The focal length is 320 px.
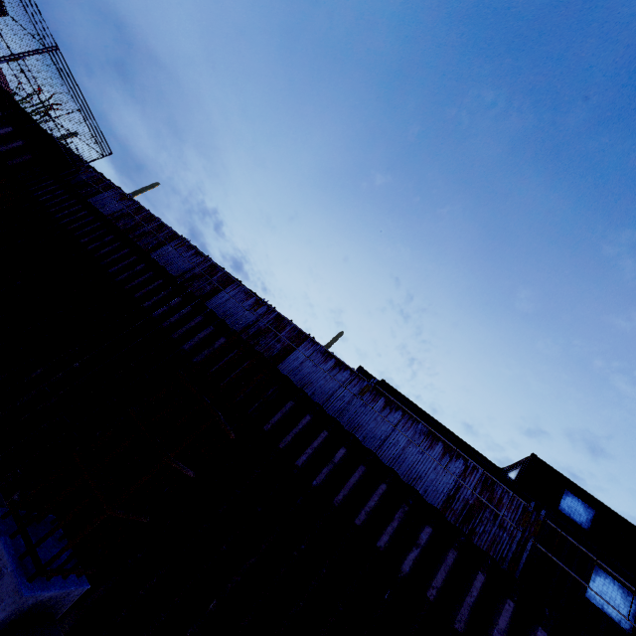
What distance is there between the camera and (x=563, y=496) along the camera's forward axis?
34.2 ft

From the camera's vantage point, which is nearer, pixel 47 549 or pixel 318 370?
pixel 47 549

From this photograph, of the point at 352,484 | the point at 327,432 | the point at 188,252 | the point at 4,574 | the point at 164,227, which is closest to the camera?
the point at 4,574

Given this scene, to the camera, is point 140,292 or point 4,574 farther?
point 140,292

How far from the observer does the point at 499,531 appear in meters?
7.78

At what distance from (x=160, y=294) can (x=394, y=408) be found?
24.9 ft

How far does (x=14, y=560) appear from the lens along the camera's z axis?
178 centimetres

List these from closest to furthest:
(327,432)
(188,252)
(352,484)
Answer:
(352,484), (327,432), (188,252)

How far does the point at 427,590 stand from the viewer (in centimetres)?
523

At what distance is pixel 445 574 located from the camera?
5.35 meters

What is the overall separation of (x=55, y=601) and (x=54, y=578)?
0.45 ft

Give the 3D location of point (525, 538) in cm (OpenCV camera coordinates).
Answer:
(500, 532, 768)

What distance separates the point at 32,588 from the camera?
5.72 ft

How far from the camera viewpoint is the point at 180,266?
13.2 m

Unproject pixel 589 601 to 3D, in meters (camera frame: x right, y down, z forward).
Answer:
(5.99, 6.25, 7.00)

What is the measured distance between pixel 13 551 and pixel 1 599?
0.23 meters

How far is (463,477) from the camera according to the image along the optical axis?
27.8 feet

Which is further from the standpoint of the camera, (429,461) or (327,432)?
(429,461)

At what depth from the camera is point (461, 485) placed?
838 cm

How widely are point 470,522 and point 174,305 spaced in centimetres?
953

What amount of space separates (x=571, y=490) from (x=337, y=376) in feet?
28.4

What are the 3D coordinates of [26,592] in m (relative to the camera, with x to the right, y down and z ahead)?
(-1.55, 1.46, 1.69)

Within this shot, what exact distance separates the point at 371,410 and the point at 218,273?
8.07 m
